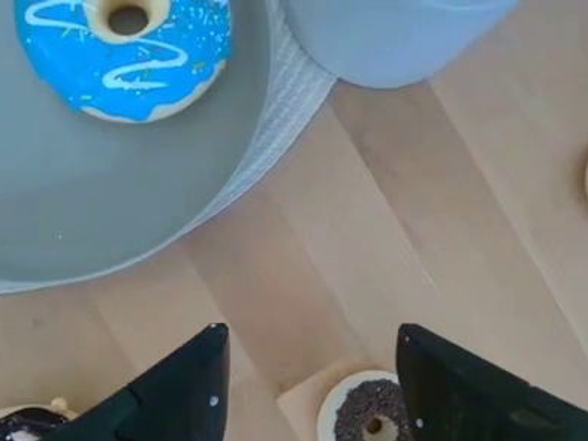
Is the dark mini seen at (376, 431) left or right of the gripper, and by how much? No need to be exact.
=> The lateral move that lines the hand up with the dark mini seen at (376, 431) is 1 inch right.
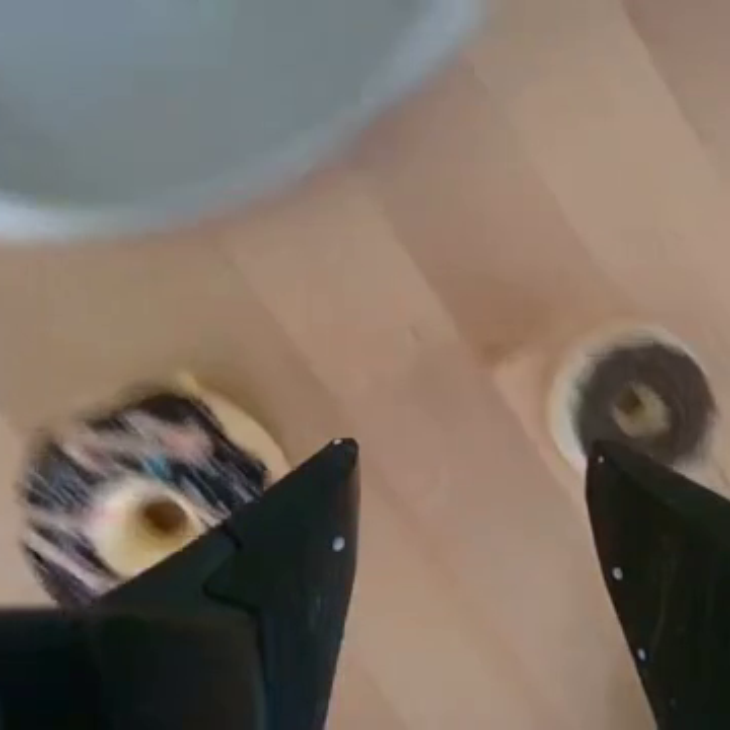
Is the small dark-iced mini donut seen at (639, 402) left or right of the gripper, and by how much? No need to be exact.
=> The lateral move that lines the hand up with the small dark-iced mini donut seen at (639, 402) is 2 inches right.
